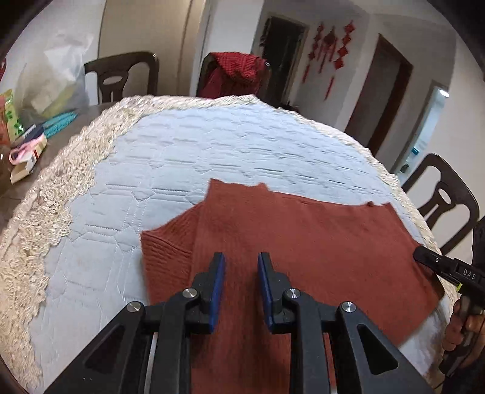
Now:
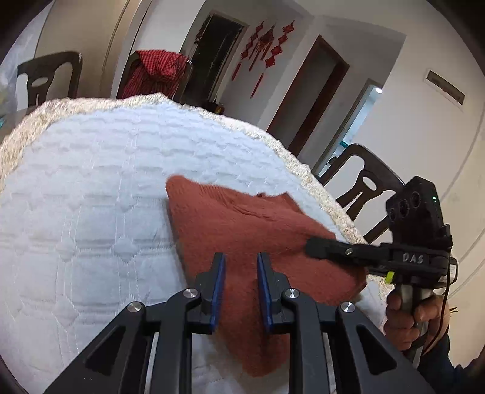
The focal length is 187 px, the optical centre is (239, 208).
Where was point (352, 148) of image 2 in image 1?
[430, 159]
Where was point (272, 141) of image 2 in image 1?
[362, 149]
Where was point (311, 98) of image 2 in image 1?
[382, 101]
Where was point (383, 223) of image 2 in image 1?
[455, 238]
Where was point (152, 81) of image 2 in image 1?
[232, 82]
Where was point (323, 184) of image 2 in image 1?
[403, 194]
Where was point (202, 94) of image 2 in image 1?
[275, 96]
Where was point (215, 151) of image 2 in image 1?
[320, 157]
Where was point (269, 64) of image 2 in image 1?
[338, 66]
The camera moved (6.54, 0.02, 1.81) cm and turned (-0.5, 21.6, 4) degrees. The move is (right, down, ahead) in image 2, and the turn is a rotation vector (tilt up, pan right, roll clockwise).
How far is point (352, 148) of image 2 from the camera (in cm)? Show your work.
Same point in image 1: (430, 159)
Lens distortion: too large to triangulate
Depth by eye ≈ 69.9 cm
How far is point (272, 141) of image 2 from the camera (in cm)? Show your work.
Same point in image 1: (362, 149)
Lens distortion: too large to triangulate
Depth by eye ≈ 56.7 cm
